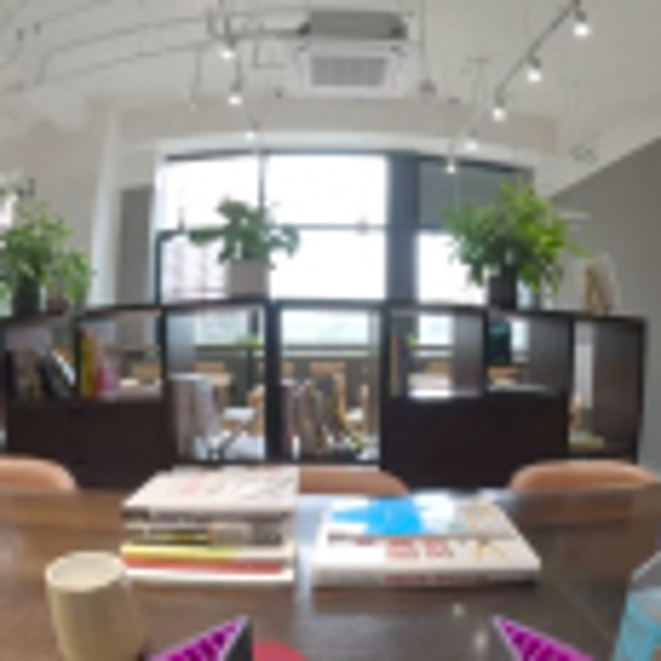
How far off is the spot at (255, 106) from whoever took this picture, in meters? 5.880 meters
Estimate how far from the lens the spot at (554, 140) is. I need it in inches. 230.2 inches
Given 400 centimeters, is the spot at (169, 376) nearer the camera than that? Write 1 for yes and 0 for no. 1
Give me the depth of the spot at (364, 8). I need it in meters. 4.047 meters
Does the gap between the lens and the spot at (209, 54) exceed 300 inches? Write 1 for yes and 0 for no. 0
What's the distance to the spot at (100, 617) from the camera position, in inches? 13.7 inches
